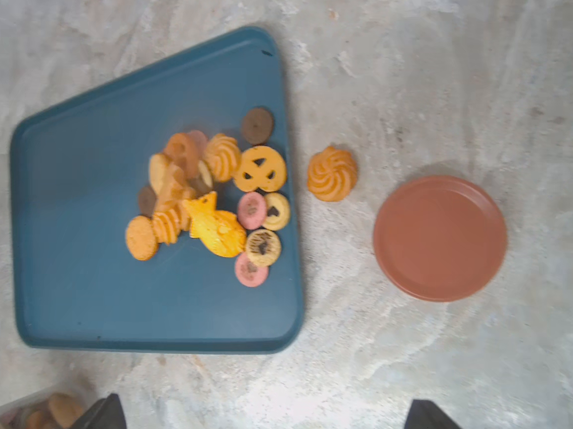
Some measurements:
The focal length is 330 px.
From the camera's view, which side of the gripper is the reddish-brown lid at column 440, row 238 not on, right or left?
Options: left | right
left
If this photo were rotated a full 360 degrees, would the reddish-brown lid at column 440, row 238 end up to the left or right of the cookies at column 251, row 210?
Options: right | left
right
Suppose you stand behind the camera facing the same way. Which shoulder, left or right, is the blue tray at column 69, row 269 farther from?
Options: left | right
right
